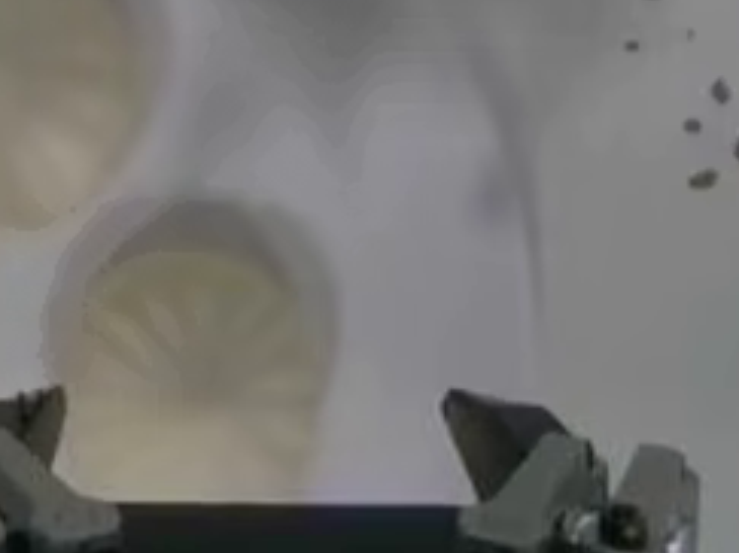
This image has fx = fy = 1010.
What's the distance to pixel (132, 375) from the camera position?
I'd estimate 29.7 centimeters.
I'm checking: pixel (433, 22) further than 70 centimeters from the camera?
No
Pixel (704, 129) and pixel (205, 56): which is further from the camera?
The farther one is pixel (704, 129).
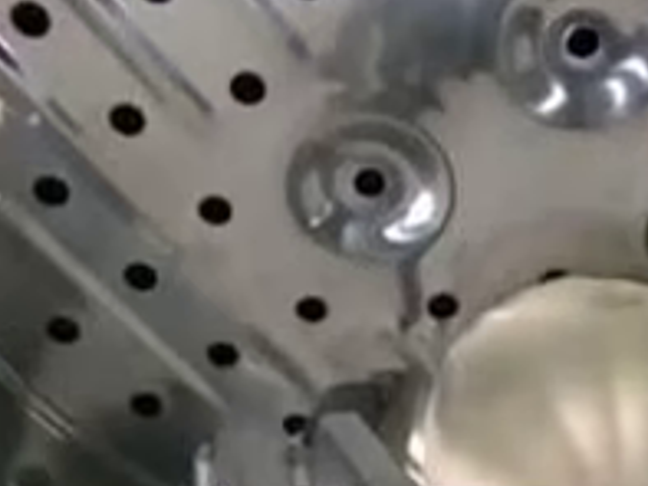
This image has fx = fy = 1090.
What's the distance to pixel (179, 307) from the camera position?
I'd estimate 24.1 centimeters.
I'm checking: pixel (550, 159) further than 34 centimeters from the camera?
No
Pixel (34, 346) and pixel (268, 132): which is further from the camera?
The farther one is pixel (34, 346).
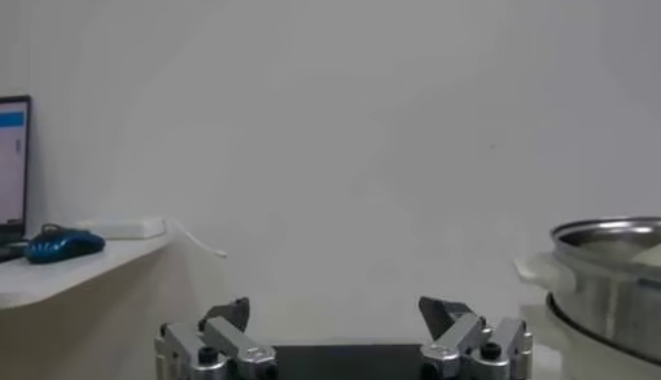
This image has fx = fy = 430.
What's the distance to pixel (126, 3) from the camera position?
I'd estimate 68.4 centimeters.
I'm checking: pixel (272, 214) further than 50 centimeters from the camera?
Yes
